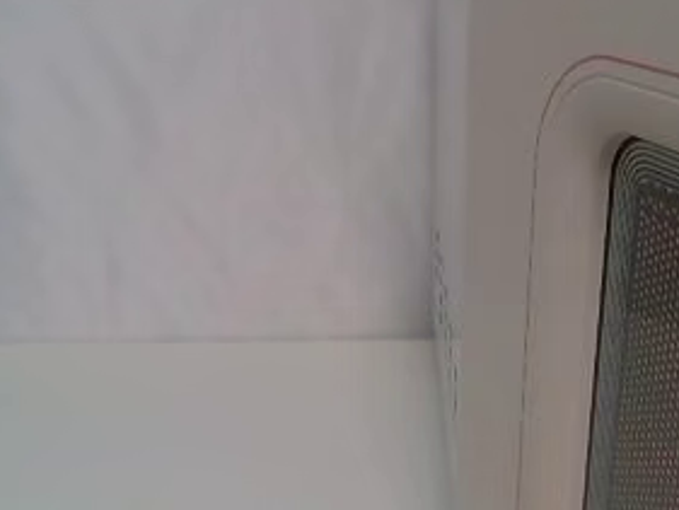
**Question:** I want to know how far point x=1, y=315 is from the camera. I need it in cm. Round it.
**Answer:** 58 cm.

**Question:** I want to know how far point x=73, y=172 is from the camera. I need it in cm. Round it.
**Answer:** 55 cm.

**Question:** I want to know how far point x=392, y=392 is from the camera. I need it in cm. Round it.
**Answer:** 51 cm.

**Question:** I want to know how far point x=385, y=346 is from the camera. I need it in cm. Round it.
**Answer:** 57 cm.

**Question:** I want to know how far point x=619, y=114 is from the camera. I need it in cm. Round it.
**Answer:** 19 cm.

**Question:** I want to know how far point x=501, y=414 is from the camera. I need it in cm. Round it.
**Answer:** 25 cm.

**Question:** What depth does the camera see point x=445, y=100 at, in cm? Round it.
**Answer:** 52 cm.

